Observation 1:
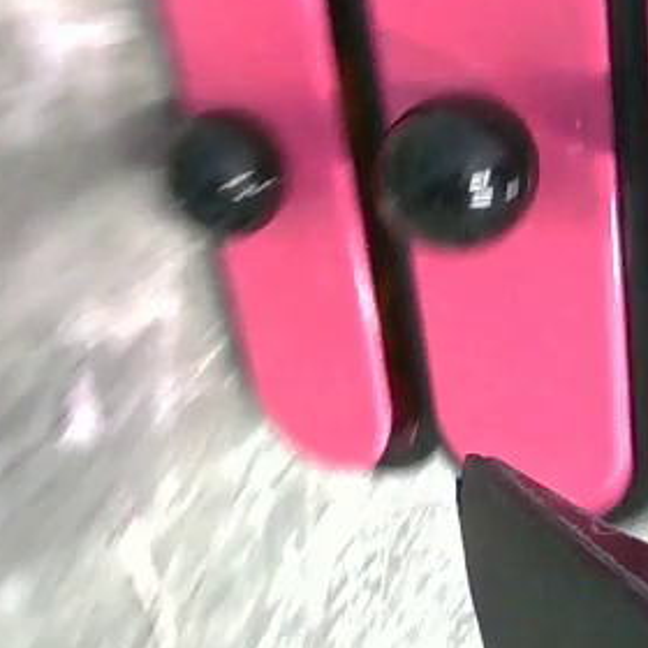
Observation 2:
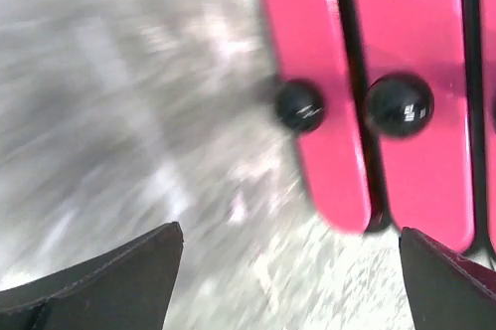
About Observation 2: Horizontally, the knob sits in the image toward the right.
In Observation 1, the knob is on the right.
